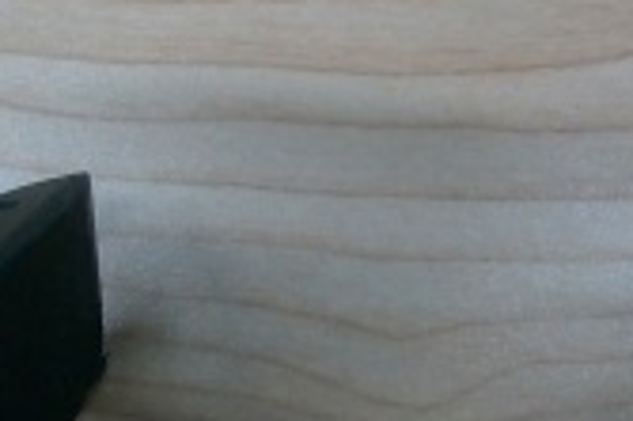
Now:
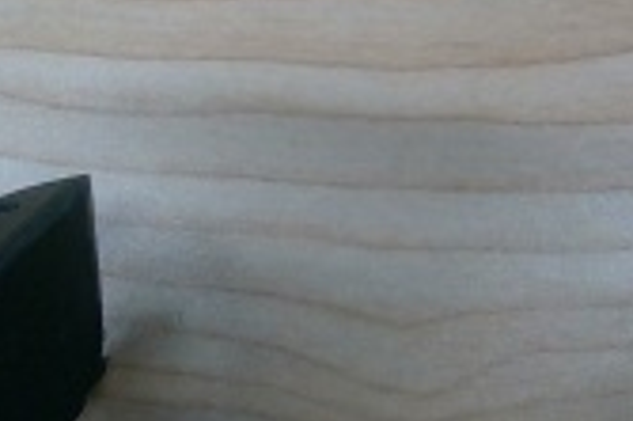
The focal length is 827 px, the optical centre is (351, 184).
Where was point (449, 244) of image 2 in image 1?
[446, 254]
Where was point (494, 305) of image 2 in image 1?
[492, 316]
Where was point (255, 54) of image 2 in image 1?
[248, 60]
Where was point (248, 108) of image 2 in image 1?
[241, 114]
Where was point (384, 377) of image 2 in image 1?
[382, 390]
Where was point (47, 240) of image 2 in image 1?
on the gripper
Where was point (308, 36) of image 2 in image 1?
[302, 40]
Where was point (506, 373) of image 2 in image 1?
[504, 385]
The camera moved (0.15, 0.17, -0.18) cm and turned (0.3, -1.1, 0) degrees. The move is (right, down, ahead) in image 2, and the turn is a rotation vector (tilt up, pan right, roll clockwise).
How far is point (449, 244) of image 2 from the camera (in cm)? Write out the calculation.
Match in image 1: (446, 254)
Lens distortion: small
With the camera's turn undone = (446, 254) rotated by (-0.3, 1.1, 0) degrees = (462, 259)
Shift in y = 259 - 244 = 15 px
Pixels from centre = 259 - 184 = 75 px
Depth = (focal length * move down - pixels from centre * move ahead) / shift = (827 * 0.17 - 75 * (-0.18)) / 15 = (140.59 - (-13.5)) / 15 = 154.09 / 15 = 10.3 cm
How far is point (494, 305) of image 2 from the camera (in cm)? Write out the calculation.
Match in image 1: (492, 316)
Lens distortion: small
With the camera's turn undone = (492, 316) rotated by (-0.3, 1.1, 0) degrees = (509, 321)
Shift in y = 321 - 305 = 16 px
Pixels from centre = 321 - 184 = 137 px
Depth = (focal length * move down - pixels from centre * move ahead) / shift = (827 * 0.17 - 137 * (-0.18)) / 16 = (140.59 - (-24.66)) / 16 = 165.25 / 16 = 10.3 cm
